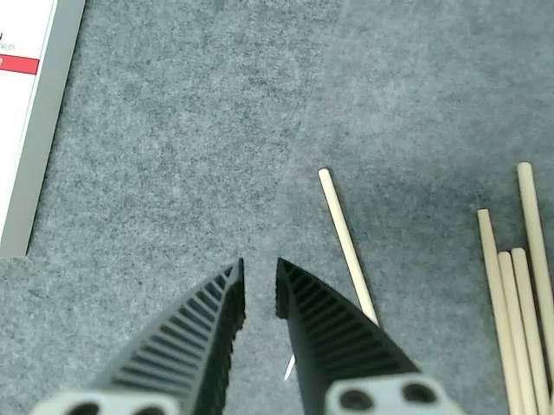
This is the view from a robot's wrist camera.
Question: Estimate the distance that separates the point at [420, 73] and the white sheet at pixel [23, 111]. (Unit: mm) Answer in JSON.
Answer: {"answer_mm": 223}

Question: Camera-to-white sheet at pixel [23, 111] range in mm? Answer in JSON.
Answer: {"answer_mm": 226}

Question: depth from camera for the point at [370, 301]
(Unit: mm) Answer in JSON.
Answer: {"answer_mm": 202}

Question: between the point at [420, 73] and the point at [103, 46] which is further from camera
Answer in JSON.
Answer: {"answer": "point at [103, 46]"}

Question: What's the camera's distance to the point at [506, 263] in mm? Answer in JSON.
Answer: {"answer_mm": 191}

